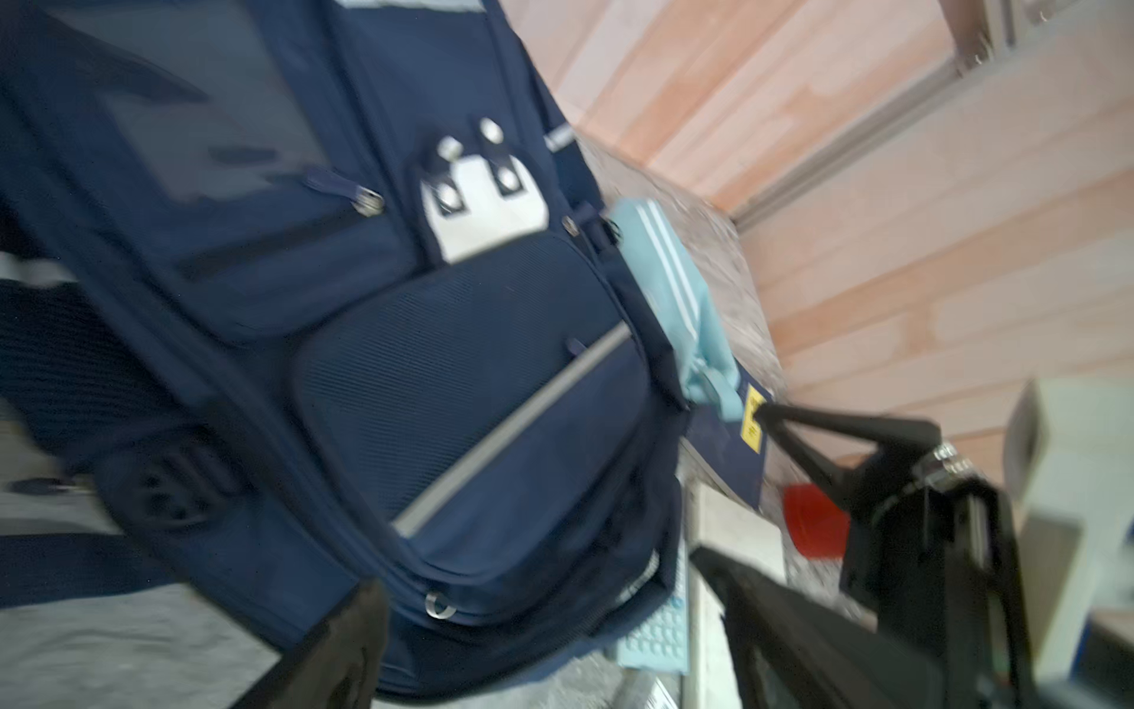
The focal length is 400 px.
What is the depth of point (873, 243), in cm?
64.4
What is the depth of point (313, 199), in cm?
21.4
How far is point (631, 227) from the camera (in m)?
0.45
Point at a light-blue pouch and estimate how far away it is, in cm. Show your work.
Pixel: (659, 262)
Opposite edges: (633, 199), (731, 420)
Apparent size = √((731 - 633)² + (420 - 199)²) = 242 px
Physical size ≈ 25.3 cm
Depth = focal length · physical size / apparent size = 400 · 25.3 / 242 = 41.8 cm
